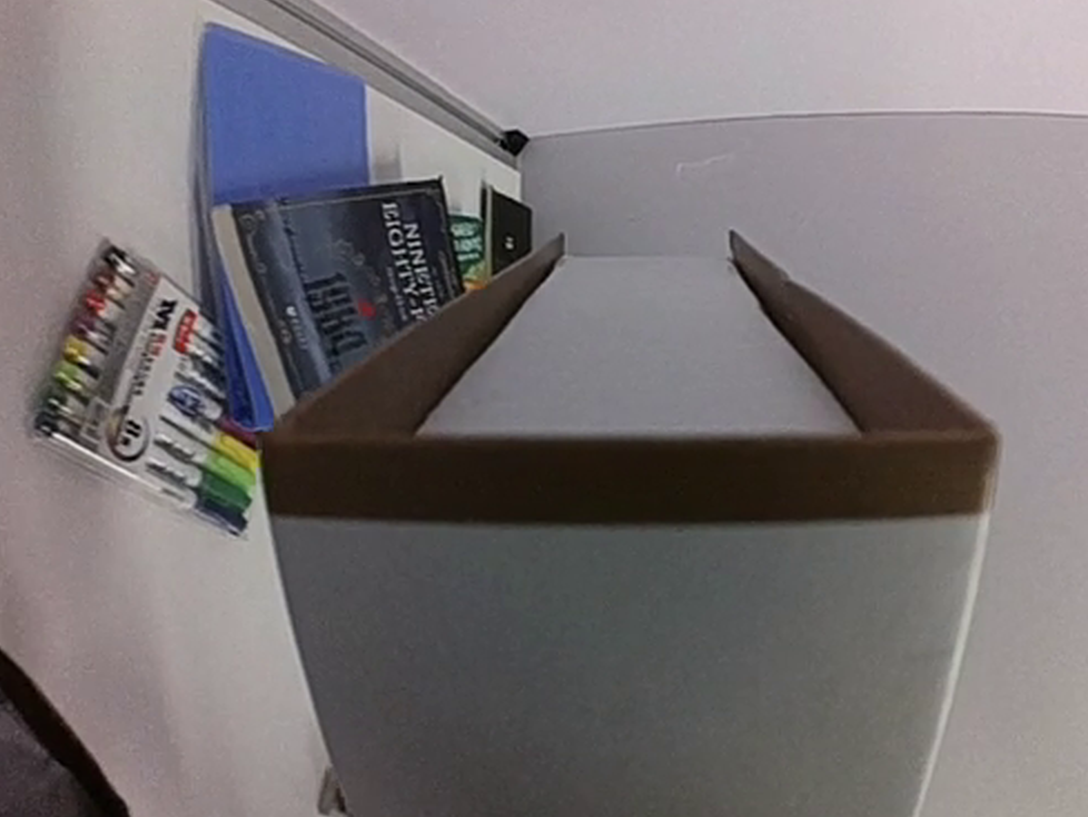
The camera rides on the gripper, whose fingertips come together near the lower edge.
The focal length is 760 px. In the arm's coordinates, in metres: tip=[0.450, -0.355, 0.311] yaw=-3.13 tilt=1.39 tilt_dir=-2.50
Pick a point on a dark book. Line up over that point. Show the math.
Dark book: pixel (354, 299)
Where the gripper would land: left of the picture
Gap right in the picture: about 0.260 m
Gap up in the picture: about 0.178 m
Picture right, in the arm's axes = (cos(yaw), sin(yaw)) = (cos(-3.13), sin(-3.13)) = (-1.000, -0.012)
Picture up, in the arm's axes = (-sin(yaw), cos(yaw)) = (0.012, -1.000)
Move = gap right * picture right + gap up * picture up = 0.260 * (-1.000, -0.012) + 0.178 * (0.012, -1.000) = (-0.258, -0.181) m
Goal = tip + move = (0.450, -0.355) + (-0.258, -0.181) = (0.192, -0.536) m
Distance to move = sqrt((-0.258)^2 + (-0.181)^2) = 0.315 m
Lined up before moving (within 0.02 m)? 0.315 >= 0.02, so no
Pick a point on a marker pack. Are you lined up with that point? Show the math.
Marker pack: pixel (154, 410)
Where the gripper would land: left of the picture
Gap right in the picture: about 0.145 m
Gap up in the picture: about 0.092 m
Picture right, in the arm's axes = (cos(yaw), sin(yaw)) = (cos(-3.13), sin(-3.13)) = (-1.000, -0.012)
Picture up, in the arm's axes = (-sin(yaw), cos(yaw)) = (0.012, -1.000)
Move = gap right * picture right + gap up * picture up = 0.145 * (-1.000, -0.012) + 0.092 * (0.012, -1.000) = (-0.144, -0.094) m
Goal = tip + move = (0.450, -0.355) + (-0.144, -0.094) = (0.306, -0.449) m
Distance to move = sqrt((-0.144)^2 + (-0.094)^2) = 0.172 m
Lined up (within 0.02 m)? 0.172 >= 0.02, so no
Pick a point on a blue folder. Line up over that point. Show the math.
Blue folder: pixel (288, 121)
Where the gripper would land: left of the picture
Gap right in the picture: about 0.209 m
Gap up in the picture: about 0.283 m
Picture right, in the arm's axes = (cos(yaw), sin(yaw)) = (cos(-3.13), sin(-3.13)) = (-1.000, -0.012)
Picture up, in the arm's axes = (-sin(yaw), cos(yaw)) = (0.012, -1.000)
Move = gap right * picture right + gap up * picture up = 0.209 * (-1.000, -0.012) + 0.283 * (0.012, -1.000) = (-0.206, -0.286) m
Goal = tip + move = (0.450, -0.355) + (-0.206, -0.286) = (0.244, -0.641) m
Distance to move = sqrt((-0.206)^2 + (-0.286)^2) = 0.352 m
Lined up before moving (within 0.02 m)? 0.352 >= 0.02, so no
